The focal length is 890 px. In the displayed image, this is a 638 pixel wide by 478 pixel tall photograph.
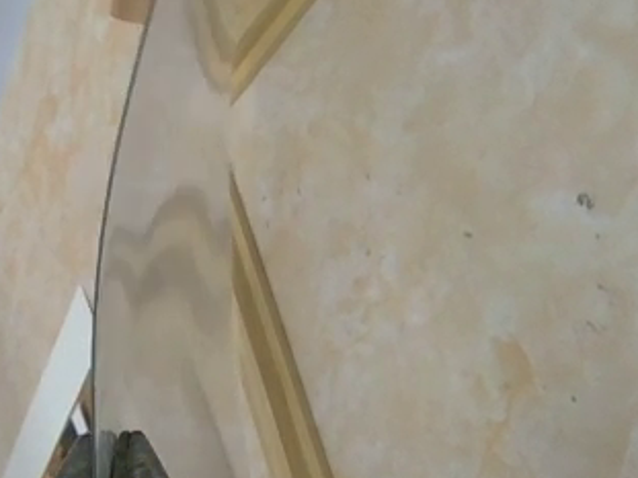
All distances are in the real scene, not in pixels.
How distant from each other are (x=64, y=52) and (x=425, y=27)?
318 millimetres

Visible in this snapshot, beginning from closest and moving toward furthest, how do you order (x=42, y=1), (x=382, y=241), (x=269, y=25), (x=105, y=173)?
(x=382, y=241), (x=269, y=25), (x=105, y=173), (x=42, y=1)

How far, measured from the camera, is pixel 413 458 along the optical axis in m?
0.34

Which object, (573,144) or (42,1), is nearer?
(573,144)

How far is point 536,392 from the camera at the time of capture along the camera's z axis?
11.62 inches

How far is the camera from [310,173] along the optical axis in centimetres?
38.3

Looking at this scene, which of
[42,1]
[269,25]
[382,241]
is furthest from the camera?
[42,1]

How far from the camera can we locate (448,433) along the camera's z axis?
323mm

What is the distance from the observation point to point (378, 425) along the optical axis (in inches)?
13.72

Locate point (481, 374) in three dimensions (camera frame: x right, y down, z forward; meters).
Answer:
(0.053, 0.046, 0.312)

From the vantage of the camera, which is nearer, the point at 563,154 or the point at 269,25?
the point at 563,154

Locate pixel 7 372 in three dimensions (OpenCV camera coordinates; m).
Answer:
(-0.245, 0.104, 0.666)

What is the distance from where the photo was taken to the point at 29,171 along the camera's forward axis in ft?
2.05

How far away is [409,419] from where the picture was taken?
13.24 inches

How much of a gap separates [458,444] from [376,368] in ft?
0.15

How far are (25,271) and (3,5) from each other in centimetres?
19.7

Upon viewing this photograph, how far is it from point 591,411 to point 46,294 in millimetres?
421

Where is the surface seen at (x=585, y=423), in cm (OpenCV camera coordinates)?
(7.8, 5.6, 28.2)

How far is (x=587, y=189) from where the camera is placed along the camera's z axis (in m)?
0.28

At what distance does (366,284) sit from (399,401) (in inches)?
1.85

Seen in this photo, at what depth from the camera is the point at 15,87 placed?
64.7cm

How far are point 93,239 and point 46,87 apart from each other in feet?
0.42

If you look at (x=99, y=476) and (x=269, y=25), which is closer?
(x=99, y=476)
